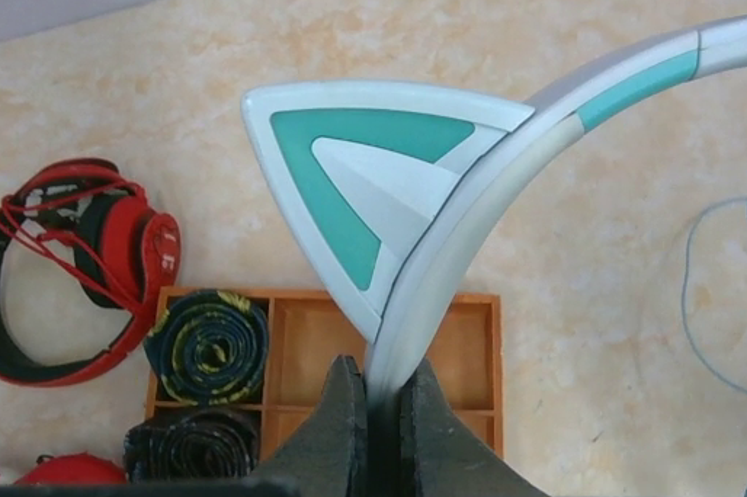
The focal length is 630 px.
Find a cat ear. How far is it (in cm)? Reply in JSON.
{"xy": [368, 144], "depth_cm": 11.3}
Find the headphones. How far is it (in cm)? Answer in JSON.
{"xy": [90, 209], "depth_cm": 46.5}
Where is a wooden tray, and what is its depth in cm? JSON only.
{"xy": [313, 333], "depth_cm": 51.5}
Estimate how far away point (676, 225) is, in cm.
53.2
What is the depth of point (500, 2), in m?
0.596
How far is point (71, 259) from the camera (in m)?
0.499
